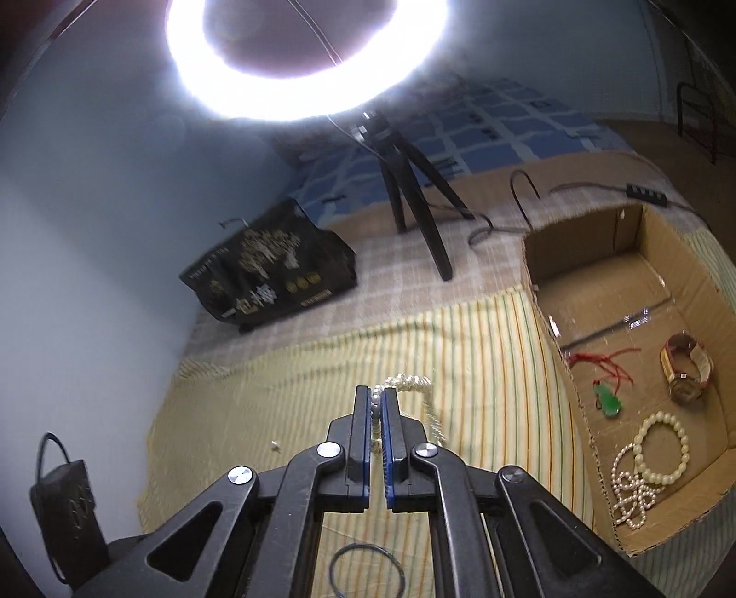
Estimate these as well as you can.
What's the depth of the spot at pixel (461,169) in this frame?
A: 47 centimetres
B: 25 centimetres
A

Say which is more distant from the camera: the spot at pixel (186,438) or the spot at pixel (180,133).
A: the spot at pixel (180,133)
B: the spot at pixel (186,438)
A

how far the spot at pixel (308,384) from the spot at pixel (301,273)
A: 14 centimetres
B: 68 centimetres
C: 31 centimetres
A

